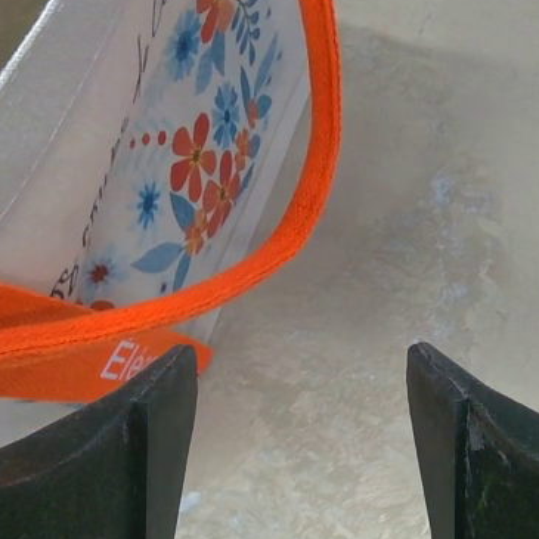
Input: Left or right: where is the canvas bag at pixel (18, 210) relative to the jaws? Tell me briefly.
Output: The canvas bag? left.
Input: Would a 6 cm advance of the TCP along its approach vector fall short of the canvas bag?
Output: no
